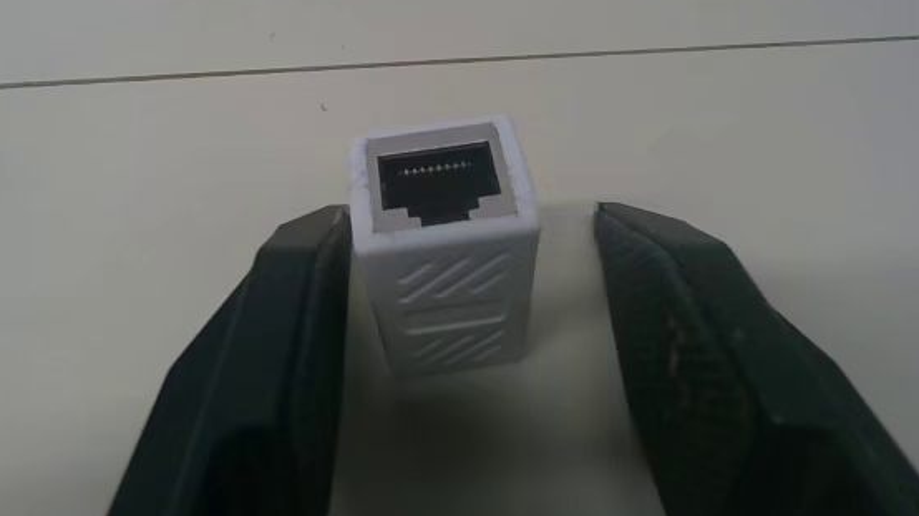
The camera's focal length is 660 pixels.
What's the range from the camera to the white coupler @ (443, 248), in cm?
It's roughly 7.7 centimeters from the lens.

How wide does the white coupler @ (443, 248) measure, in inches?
roughly 0.9 inches

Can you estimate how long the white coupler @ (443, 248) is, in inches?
I make the white coupler @ (443, 248) about 1.3 inches.

